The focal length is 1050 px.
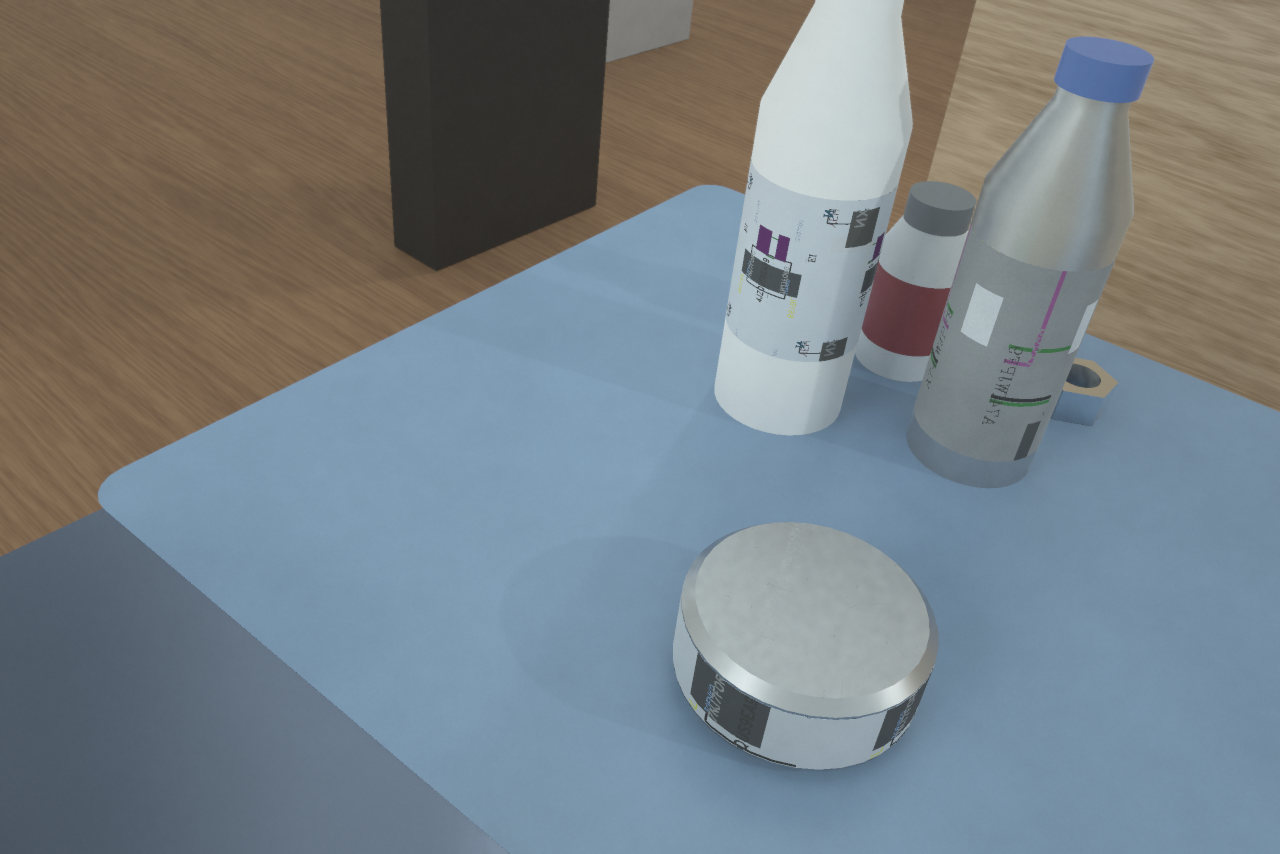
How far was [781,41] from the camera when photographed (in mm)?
3091

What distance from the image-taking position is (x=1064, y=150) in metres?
0.376

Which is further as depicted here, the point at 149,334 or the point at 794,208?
the point at 149,334

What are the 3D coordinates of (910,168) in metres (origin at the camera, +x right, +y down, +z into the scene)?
(0.623, -0.596, 2.428)

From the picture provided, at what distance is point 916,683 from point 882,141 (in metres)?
0.198

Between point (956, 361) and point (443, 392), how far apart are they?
223 mm

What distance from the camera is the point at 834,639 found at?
334 mm

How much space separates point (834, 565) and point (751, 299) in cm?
13.3

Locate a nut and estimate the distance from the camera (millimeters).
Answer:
(1084,393), 492 millimeters

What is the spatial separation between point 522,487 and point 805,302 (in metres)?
0.138

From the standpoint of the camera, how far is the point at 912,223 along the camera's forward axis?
0.480m

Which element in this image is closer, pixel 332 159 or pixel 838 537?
pixel 838 537

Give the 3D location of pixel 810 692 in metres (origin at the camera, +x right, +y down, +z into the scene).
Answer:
(0.051, 0.080, 0.316)

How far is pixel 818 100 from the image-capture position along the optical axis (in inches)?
15.27

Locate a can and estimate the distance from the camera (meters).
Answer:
(803, 645), 0.331 meters

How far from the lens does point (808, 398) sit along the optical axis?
46.3 centimetres

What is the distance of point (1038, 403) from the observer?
0.431 meters

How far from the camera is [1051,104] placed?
382mm

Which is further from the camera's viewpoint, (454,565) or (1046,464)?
(1046,464)
